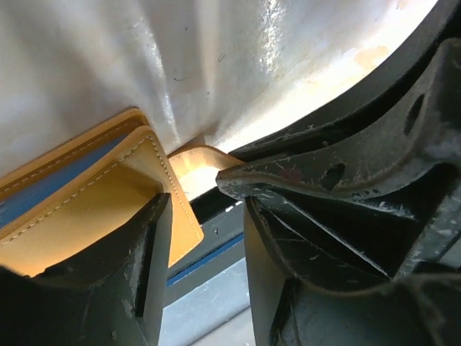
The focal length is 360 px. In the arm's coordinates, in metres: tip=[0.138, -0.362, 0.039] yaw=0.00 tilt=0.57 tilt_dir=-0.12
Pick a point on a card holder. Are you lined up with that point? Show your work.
Card holder: at (34, 217)
Spot straight below the gripper: (173, 162)
Error right in the picture ≈ -0.057 m
Error up in the picture ≈ 0.026 m, ignoring height (the point only appears below the landing spot because of the viewpoint)
Picture right, in the arm's axes = (cos(yaw), sin(yaw)) = (cos(0.00), sin(0.00)) = (1.000, 0.000)
Picture up, in the arm's axes = (-sin(yaw), cos(yaw)) = (0.000, 1.000)
Move = error right × picture right + error up × picture up = -0.057 × (1.000, 0.000) + 0.026 × (0.000, 1.000) = (-0.057, 0.026) m
Goal = tip + move = (0.138, -0.362) + (-0.057, 0.026) = (0.081, -0.336) m
Distance to move = √((-0.057)² + 0.026²) = 0.063 m
Lined up (within 0.02 m)? 0.063 ≥ 0.02, so no
